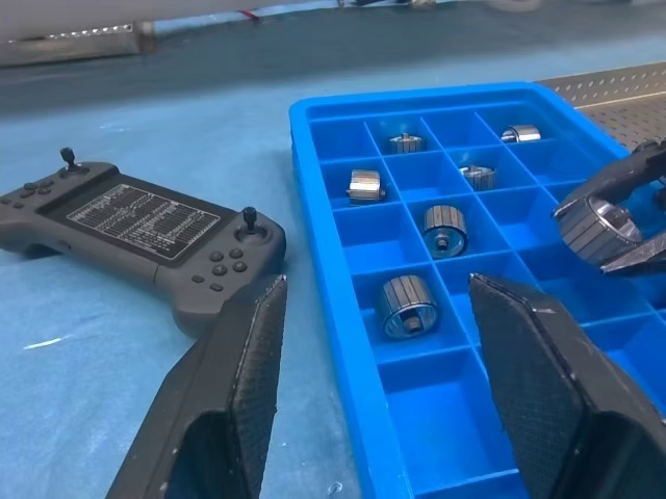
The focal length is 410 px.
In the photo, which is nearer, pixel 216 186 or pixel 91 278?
pixel 91 278

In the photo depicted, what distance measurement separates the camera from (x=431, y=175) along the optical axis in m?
0.320

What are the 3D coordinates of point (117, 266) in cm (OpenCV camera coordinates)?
(-13.5, 1.0, 25.3)

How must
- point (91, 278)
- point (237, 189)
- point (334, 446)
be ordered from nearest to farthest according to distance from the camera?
point (334, 446) < point (91, 278) < point (237, 189)

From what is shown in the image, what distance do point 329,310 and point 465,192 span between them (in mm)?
150

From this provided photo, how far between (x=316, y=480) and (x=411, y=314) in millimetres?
93

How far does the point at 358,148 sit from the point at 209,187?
13.0 centimetres

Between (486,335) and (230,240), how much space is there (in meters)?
0.191

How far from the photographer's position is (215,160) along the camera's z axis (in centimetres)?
37.1

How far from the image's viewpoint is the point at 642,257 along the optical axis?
0.637 ft

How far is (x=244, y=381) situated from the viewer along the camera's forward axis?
66mm

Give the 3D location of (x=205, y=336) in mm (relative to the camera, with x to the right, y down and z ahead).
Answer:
(-23, 16, 74)

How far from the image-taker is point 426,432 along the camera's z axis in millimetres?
190

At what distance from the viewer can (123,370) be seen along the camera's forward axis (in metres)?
0.225

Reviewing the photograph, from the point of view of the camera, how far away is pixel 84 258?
26.6 centimetres

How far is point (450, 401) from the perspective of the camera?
20.1 centimetres

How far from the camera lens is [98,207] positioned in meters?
0.287

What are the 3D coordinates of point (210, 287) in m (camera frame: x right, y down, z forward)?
(-0.068, 0.021, 0.226)

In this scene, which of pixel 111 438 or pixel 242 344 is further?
pixel 111 438

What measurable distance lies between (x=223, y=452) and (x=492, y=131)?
334 mm

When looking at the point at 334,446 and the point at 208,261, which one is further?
the point at 208,261

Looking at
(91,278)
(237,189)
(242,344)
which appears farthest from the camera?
(237,189)
